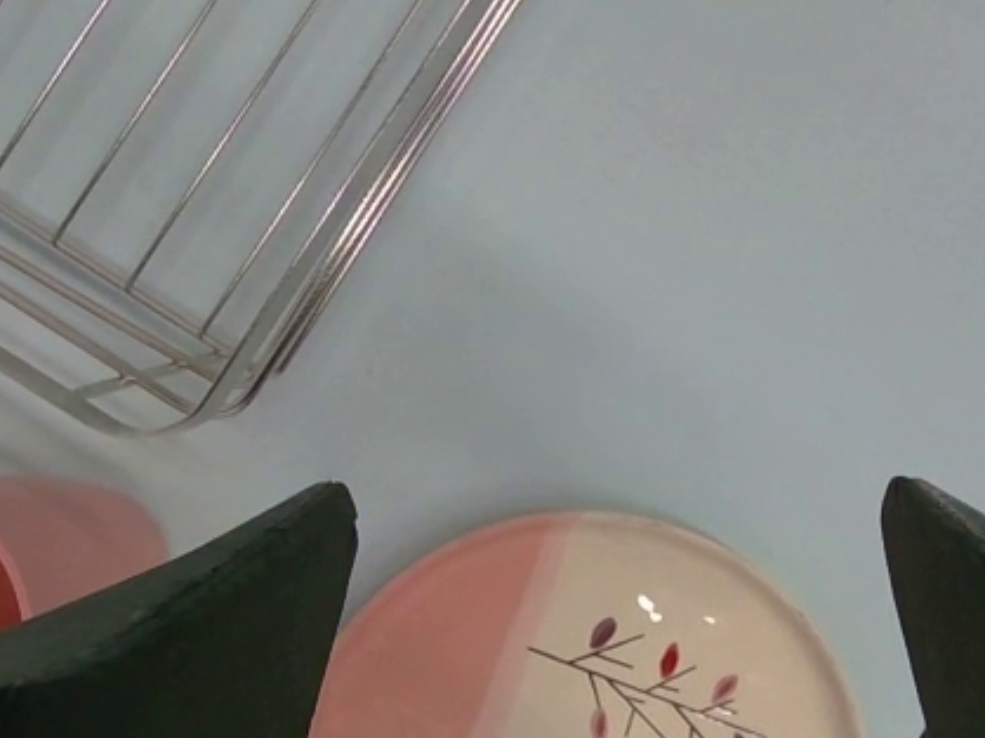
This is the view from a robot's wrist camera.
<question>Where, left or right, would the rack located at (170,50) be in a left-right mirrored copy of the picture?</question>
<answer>right</answer>
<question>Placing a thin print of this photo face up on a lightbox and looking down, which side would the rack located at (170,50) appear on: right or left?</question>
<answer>left</answer>
